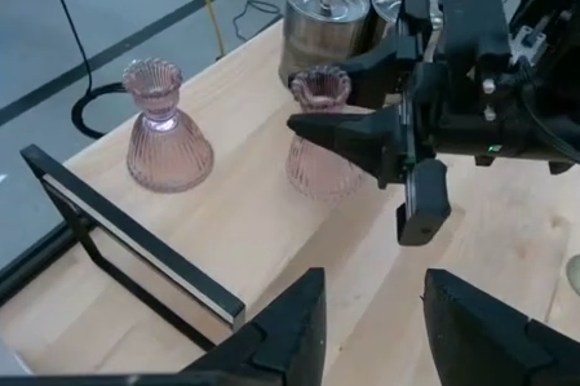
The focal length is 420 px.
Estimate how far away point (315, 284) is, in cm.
9.5
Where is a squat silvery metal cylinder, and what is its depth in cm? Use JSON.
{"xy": [322, 17], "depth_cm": 36.2}
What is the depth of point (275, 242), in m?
0.331
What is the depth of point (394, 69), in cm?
28.5
